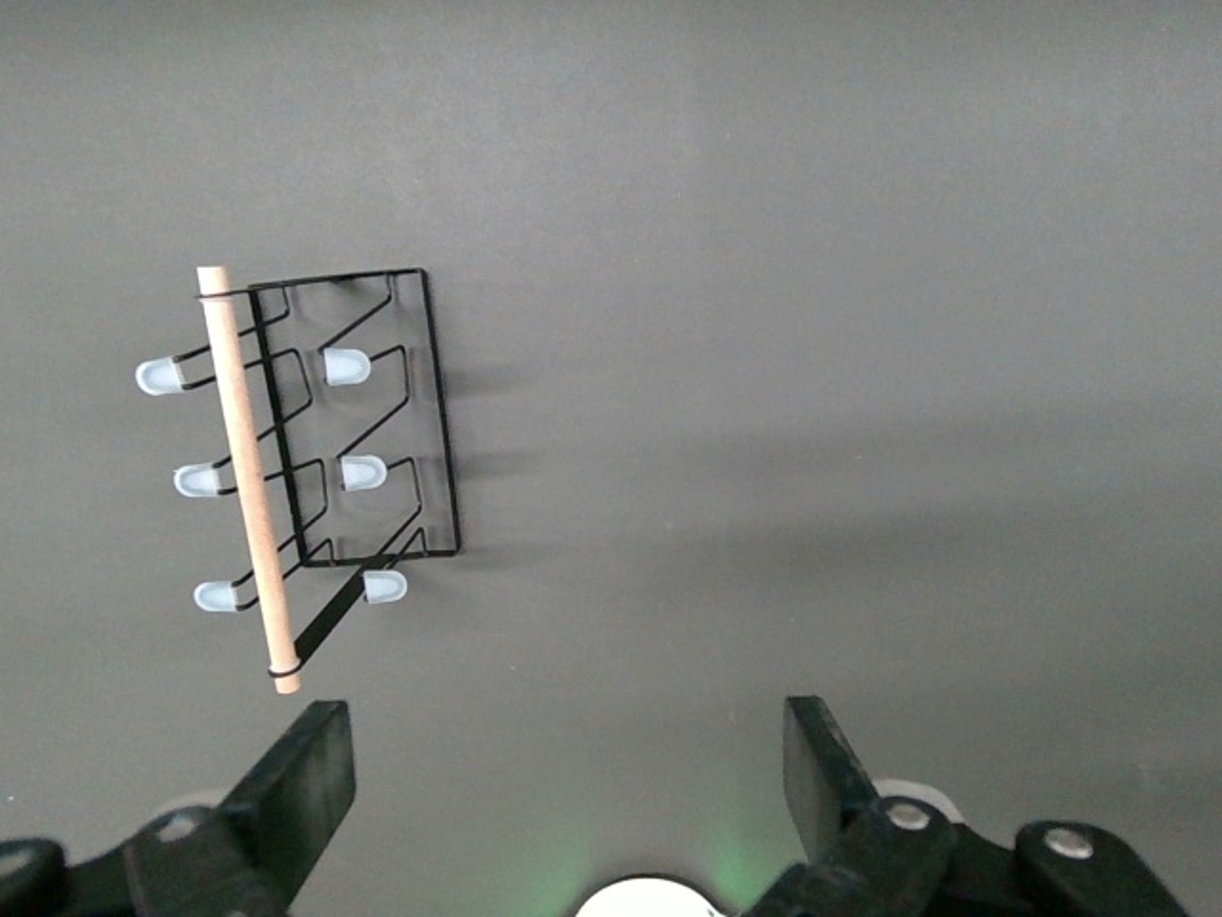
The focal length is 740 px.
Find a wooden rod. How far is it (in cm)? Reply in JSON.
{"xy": [214, 277], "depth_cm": 38.2}
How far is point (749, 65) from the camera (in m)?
0.504
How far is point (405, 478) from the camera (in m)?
0.589
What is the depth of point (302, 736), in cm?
13.3
